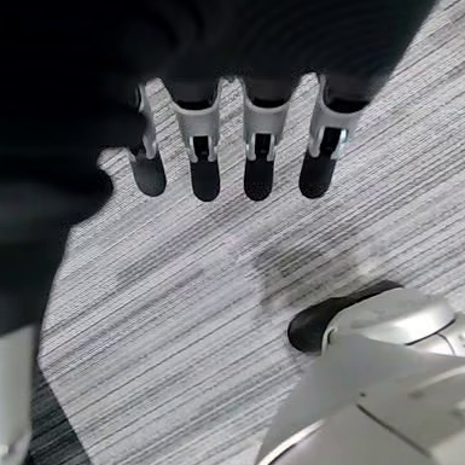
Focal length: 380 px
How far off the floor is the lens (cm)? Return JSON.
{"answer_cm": 56.0}

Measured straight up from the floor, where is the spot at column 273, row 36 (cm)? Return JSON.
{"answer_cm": 48.6}

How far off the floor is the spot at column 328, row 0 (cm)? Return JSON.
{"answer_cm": 49.2}

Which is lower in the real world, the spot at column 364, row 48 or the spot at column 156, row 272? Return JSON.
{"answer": "spot at column 156, row 272"}

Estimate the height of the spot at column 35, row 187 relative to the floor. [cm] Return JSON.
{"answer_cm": 50.7}

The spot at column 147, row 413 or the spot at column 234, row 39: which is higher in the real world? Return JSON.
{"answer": "spot at column 234, row 39"}

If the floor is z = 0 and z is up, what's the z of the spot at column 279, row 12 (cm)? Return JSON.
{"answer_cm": 49.2}

